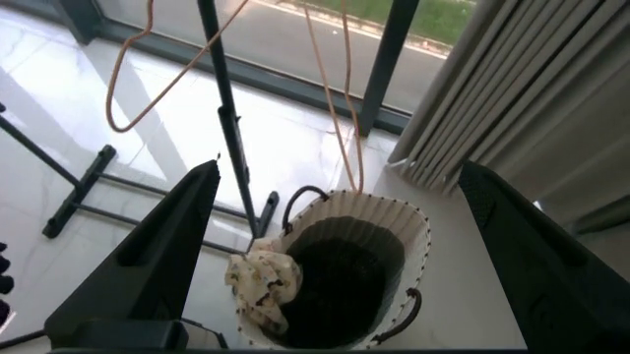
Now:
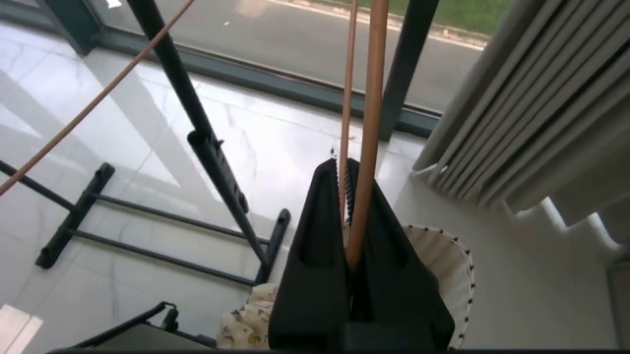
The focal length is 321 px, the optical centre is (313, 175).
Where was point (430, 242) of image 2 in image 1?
[398, 213]
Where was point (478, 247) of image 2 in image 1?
[441, 226]
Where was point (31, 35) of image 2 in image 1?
[32, 22]
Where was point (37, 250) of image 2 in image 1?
[43, 221]
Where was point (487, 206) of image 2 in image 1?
[448, 194]
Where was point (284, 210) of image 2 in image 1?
[274, 193]
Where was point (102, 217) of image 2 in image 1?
[105, 194]
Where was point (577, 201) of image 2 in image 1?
[518, 189]
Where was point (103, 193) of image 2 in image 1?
[106, 172]
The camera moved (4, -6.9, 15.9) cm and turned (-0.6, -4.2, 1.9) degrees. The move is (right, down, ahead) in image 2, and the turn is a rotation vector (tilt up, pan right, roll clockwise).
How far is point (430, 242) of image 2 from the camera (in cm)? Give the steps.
In image 1: (398, 213)
Lens distortion: small
Without the rotation = (398, 213) rotated by (0.6, 4.2, -1.9) degrees = (425, 207)
Shift in y = 207 - 242 = -35 px
Pixels from centre = 207 - 175 = 32 px
Depth = (focal length * move down - pixels from centre * move ahead) / shift = (321 * (-6.9) - 32 * 15.9) / (-35) = (-2214.9 - 508.8) / (-35) = -2723.7 / (-35) = 77.8 cm
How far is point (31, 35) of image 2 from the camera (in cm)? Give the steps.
In image 1: (32, 22)
Lens distortion: small
Without the rotation = (32, 22) rotated by (0.6, 4.2, -1.9) degrees = (65, 36)
Shift in x = 65 - 31 = 34 px
Pixels from centre = 65 - 313 = -248 px
Depth = (focal length * move right - pixels from centre * move ahead) / shift = (321 * 4 - (-248) * 15.9) / 34 = (1284 - (-3943.2)) / 34 = 5227.2 / 34 = 153.7 cm
